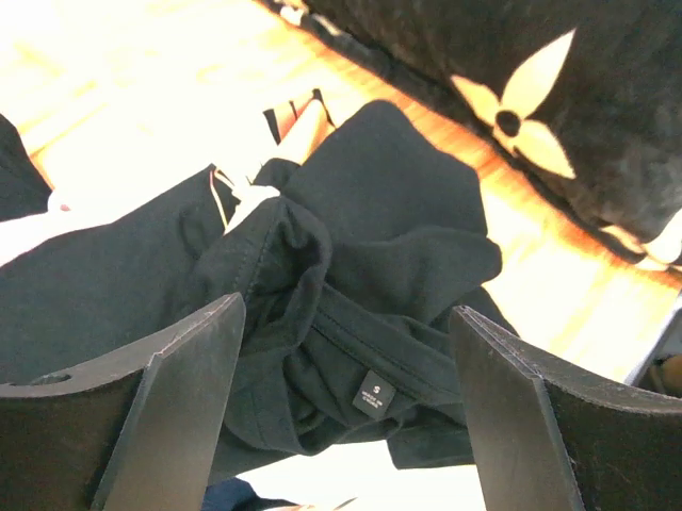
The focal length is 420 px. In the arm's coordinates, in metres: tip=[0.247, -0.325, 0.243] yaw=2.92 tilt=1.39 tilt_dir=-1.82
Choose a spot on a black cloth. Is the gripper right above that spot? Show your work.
Black cloth: at (352, 265)
Where the gripper would land: (327, 357)
Gap right in the image ≈ 0.010 m
Gap up in the image ≈ 0.044 m
Image right, in the arm's axes = (cos(yaw), sin(yaw)) = (cos(2.92), sin(2.92)) = (-0.976, 0.220)
Image up, in the arm's axes = (-sin(yaw), cos(yaw)) = (-0.220, -0.976)
Move = gap right · image right + gap up · image up = 0.010 · (-0.976, 0.220) + 0.044 · (-0.220, -0.976) = (-0.019, -0.041) m
Target = tip + move = (0.247, -0.325) + (-0.019, -0.041) = (0.228, -0.366) m
Distance to move = √((-0.019)² + (-0.041)²) = 0.045 m
Lined up (within 0.02 m)? 0.045 ≥ 0.02, so no
